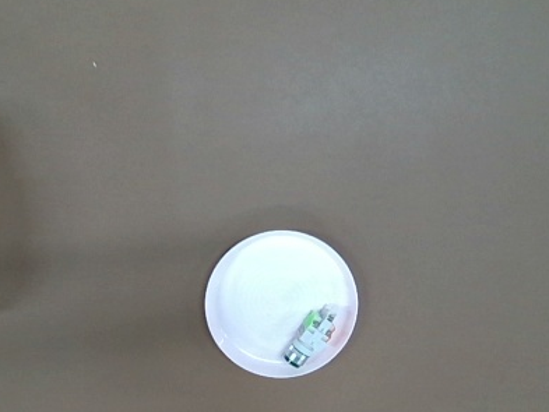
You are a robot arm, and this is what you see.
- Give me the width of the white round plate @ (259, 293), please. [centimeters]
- Probably around 18.3 cm.
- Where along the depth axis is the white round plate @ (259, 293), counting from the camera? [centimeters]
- Depth: 66.4 cm.
